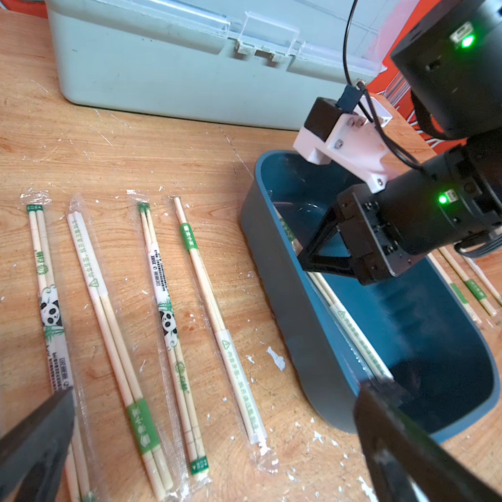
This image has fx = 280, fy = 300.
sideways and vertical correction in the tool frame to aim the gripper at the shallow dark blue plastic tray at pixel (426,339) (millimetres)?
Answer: It's 207 millimetres to the right and 111 millimetres down in the gripper's frame.
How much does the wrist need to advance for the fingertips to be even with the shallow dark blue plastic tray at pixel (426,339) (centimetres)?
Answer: About 14.0 centimetres, forward only.
